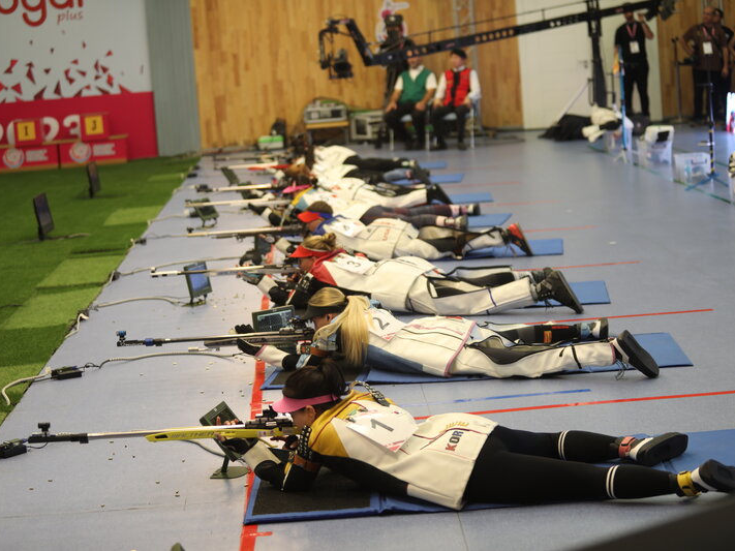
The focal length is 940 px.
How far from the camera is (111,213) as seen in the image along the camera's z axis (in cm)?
1385

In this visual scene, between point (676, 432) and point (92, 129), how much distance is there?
59.9ft

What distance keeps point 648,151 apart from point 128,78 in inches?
484

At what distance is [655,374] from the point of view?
5.49m

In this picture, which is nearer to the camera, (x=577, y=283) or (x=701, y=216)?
(x=577, y=283)

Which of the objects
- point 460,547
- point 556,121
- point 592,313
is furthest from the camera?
point 556,121

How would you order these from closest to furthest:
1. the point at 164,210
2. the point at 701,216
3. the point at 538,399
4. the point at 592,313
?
the point at 538,399, the point at 592,313, the point at 701,216, the point at 164,210

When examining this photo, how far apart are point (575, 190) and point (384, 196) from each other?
2921mm

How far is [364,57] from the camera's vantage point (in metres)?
17.1

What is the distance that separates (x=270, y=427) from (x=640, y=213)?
734 cm

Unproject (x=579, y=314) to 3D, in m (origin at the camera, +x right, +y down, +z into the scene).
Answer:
(1.58, 0.29, 6.99)

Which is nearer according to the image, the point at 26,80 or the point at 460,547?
the point at 460,547

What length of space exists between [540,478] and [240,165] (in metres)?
12.0

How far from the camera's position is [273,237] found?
9502 mm

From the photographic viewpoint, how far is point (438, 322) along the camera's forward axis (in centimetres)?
590

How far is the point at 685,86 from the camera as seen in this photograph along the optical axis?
17026 millimetres

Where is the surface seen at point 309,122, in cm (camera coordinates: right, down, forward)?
(-126, -332, 2026)

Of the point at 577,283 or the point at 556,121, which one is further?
the point at 556,121

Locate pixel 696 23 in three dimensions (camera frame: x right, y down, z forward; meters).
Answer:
(5.28, -4.05, 15.11)

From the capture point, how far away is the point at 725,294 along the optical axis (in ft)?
23.5

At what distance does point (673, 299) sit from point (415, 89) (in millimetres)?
12005

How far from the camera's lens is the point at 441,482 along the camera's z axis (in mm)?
4064

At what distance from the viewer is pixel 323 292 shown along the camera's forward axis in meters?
6.01
